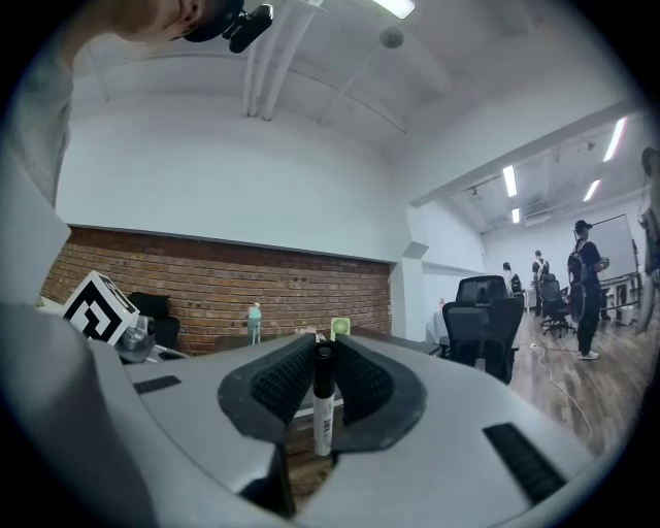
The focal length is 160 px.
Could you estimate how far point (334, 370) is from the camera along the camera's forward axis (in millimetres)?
98

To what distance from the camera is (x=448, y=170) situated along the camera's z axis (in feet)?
4.157

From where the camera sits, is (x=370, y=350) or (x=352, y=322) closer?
(x=370, y=350)

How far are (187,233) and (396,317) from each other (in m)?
2.089

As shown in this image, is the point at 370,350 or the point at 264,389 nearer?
the point at 264,389

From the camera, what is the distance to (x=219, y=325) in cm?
93.7

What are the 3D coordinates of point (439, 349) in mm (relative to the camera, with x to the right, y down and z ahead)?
(684, 549, 762)

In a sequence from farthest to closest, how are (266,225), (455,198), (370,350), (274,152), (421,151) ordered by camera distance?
(455,198) → (421,151) → (274,152) → (266,225) → (370,350)

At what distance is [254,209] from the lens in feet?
3.518

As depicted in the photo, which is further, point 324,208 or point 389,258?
point 389,258

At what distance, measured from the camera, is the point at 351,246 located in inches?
56.48

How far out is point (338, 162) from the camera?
1574mm

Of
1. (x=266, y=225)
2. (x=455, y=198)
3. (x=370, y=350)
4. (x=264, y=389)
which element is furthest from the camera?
(x=455, y=198)

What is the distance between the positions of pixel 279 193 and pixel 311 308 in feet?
3.297

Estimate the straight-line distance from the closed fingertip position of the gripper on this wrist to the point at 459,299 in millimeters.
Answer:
1158

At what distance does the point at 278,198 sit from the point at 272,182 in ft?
0.542

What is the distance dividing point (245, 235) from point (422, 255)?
193.4cm

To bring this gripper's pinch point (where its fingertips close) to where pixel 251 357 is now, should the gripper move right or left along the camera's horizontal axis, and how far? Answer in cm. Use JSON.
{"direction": "left", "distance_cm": 3.1}

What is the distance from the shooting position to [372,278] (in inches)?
65.80

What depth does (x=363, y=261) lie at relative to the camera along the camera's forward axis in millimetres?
1652

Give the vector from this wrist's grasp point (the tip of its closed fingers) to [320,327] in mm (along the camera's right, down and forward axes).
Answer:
(-68, 535, 1187)

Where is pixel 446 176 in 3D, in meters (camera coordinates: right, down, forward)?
(1.233, -0.876, 1.293)

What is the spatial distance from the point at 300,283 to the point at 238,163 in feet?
3.729

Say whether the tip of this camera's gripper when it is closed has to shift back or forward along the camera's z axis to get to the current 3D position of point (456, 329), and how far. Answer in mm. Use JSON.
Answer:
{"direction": "forward", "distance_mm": 705}

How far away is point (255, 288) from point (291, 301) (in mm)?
305

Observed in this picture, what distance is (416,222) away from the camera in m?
1.681

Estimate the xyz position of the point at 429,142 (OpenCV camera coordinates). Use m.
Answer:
(1.213, -1.414, 1.414)
